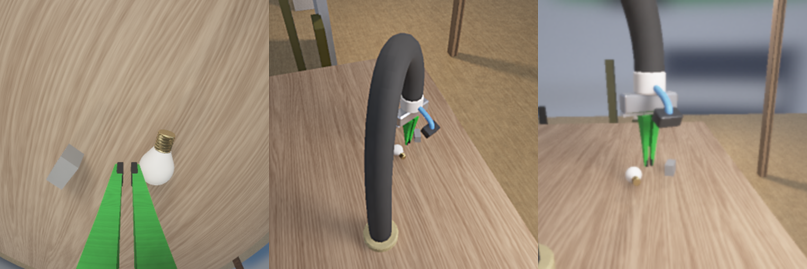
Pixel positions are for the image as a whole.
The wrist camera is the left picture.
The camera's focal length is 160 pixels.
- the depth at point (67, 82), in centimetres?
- Around 13.9 cm.
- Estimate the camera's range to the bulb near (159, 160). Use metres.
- It's 0.144 m away.
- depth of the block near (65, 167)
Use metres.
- The camera is 0.144 m from the block near (65, 167).
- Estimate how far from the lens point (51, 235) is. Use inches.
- I'd estimate 9.4 in.
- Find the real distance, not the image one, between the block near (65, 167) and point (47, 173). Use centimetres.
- It comes to 5.6 cm.
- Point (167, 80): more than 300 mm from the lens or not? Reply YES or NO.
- NO
